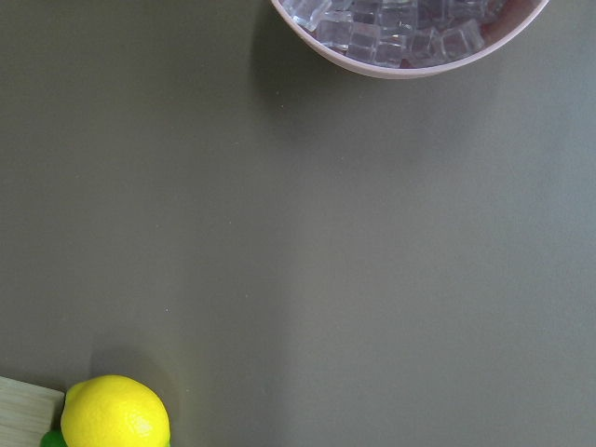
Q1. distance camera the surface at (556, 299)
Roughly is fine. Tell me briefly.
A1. About 363 mm.

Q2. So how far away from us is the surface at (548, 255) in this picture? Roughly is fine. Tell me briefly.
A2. Maybe 361 mm.

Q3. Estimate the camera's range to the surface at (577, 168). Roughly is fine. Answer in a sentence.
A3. I'd estimate 357 mm.

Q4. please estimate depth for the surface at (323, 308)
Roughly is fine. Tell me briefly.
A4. 376 mm, roughly.

